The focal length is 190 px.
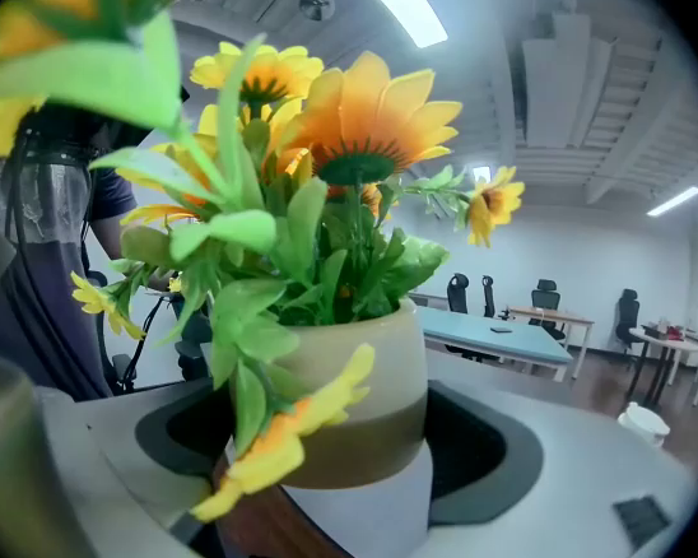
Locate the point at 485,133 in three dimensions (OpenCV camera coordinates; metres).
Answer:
(1.792, -1.870, 1.874)

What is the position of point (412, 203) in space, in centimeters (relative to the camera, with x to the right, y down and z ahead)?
(131.8, -156.9, 378.7)

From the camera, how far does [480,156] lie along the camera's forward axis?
2.397 m

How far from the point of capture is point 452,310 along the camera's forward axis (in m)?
1.756

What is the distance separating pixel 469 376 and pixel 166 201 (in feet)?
6.154

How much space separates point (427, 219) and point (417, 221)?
0.249 m

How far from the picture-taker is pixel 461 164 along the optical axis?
2787mm

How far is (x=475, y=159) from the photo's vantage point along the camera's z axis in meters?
2.530

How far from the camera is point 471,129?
74.16 inches

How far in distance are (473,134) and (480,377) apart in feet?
9.526

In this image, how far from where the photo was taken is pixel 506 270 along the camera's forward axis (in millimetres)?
3048

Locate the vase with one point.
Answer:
(354,410)

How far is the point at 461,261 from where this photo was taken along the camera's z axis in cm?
357.3

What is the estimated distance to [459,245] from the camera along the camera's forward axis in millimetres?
3608
